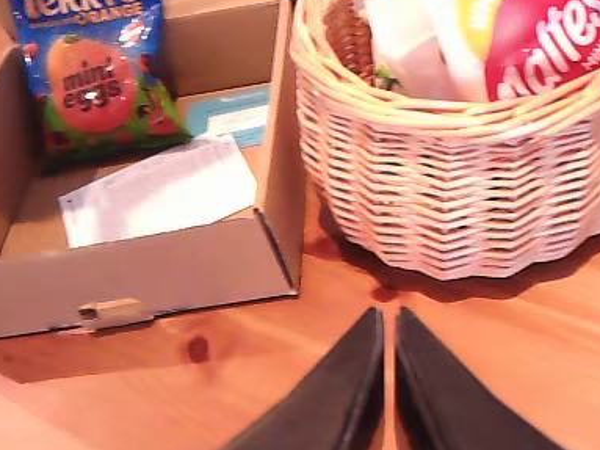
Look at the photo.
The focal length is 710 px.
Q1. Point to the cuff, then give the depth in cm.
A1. This photo doesn't show any cuff.

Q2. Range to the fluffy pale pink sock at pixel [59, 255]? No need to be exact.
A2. I can't tell, because I don't see any fluffy pale pink sock.

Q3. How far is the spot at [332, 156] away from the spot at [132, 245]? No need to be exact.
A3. Roughly 10 cm in a straight line.

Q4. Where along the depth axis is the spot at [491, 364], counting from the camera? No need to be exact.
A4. The camera is 33 cm from the spot at [491, 364].

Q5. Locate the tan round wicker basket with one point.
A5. [492, 203]

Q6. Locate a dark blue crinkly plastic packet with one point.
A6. [90, 41]

